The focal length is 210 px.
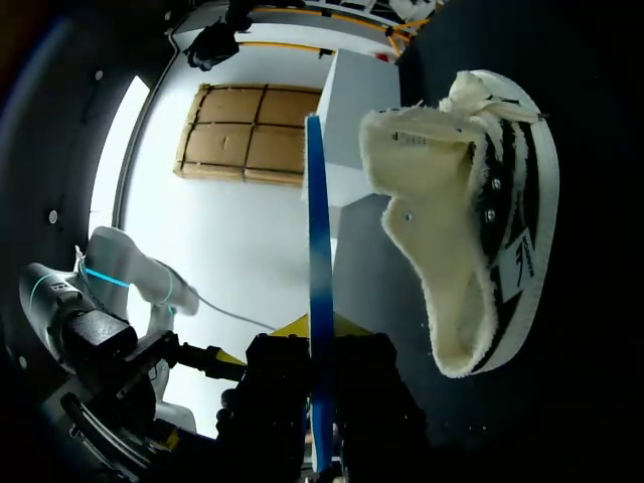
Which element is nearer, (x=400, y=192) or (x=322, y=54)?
(x=400, y=192)

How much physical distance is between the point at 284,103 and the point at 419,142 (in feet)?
5.181

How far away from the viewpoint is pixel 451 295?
0.444ft

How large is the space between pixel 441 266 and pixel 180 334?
6.447 feet

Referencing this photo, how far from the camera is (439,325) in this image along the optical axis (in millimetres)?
136

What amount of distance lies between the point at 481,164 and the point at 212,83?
2.152 m

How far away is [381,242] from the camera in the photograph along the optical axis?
1.261 ft

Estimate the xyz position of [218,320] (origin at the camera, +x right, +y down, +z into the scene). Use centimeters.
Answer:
(-82.1, 65.7, 146.2)

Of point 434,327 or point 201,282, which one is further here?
point 201,282

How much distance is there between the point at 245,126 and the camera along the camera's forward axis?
132.1 cm

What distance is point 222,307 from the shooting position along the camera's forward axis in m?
1.470

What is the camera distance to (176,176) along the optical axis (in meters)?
1.371

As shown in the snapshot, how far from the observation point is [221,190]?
143.6 centimetres

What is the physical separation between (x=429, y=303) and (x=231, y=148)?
154.0 cm

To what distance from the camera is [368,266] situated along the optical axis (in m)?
0.429

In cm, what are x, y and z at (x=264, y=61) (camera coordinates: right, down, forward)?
(-52.7, -160.7, 138.9)

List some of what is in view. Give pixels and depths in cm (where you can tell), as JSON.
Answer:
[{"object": "fleece-lined striped shoe", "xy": [473, 222]}, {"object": "insole", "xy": [314, 253], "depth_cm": 8.9}]

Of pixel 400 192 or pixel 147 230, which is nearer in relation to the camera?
pixel 400 192
